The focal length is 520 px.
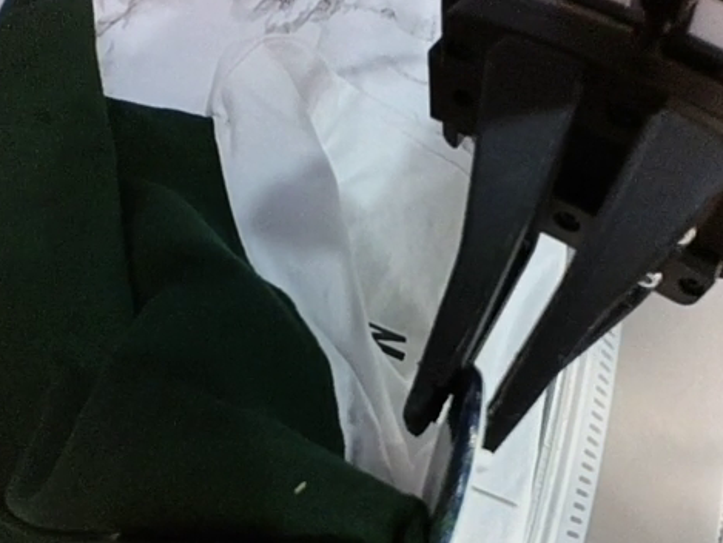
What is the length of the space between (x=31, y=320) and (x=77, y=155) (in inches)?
2.61

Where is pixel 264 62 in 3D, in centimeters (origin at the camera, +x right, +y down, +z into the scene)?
(-5.2, -10.9, 25.9)

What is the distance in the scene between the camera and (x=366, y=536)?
2.73 inches

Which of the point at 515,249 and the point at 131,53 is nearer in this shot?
the point at 515,249

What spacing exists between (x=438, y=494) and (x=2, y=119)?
0.684 ft

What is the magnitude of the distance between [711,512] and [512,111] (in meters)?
0.65

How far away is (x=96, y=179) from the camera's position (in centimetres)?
18.8

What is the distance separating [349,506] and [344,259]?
18.6 cm

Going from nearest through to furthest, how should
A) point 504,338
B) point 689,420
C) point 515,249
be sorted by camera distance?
point 515,249
point 504,338
point 689,420

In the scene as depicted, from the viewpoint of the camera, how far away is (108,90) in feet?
0.70

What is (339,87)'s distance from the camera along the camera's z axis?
284 millimetres

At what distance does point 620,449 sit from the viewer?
39.3cm

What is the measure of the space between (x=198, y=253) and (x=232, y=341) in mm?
39

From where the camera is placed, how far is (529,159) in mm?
93

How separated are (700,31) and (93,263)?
0.678 ft

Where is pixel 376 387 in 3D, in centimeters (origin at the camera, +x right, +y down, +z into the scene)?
(0.7, 5.6, 24.9)

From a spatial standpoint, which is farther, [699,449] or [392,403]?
[699,449]

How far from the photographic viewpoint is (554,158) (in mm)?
93

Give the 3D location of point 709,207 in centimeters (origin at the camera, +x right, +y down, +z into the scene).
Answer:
(6.4, -1.3, 8.2)

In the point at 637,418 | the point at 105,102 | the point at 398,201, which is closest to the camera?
the point at 105,102

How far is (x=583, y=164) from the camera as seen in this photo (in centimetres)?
12.7

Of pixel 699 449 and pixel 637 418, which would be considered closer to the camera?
pixel 637 418

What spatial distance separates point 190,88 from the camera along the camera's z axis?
0.24 metres
